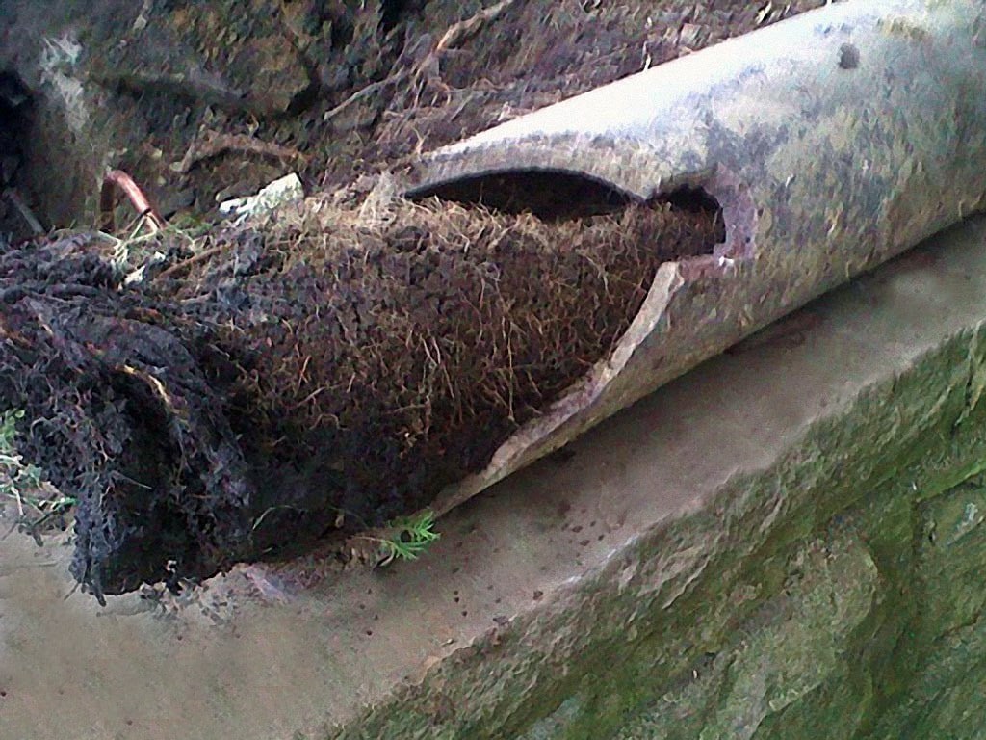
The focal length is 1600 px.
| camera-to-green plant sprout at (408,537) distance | 894 mm. |
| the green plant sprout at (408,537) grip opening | 24 mm. |
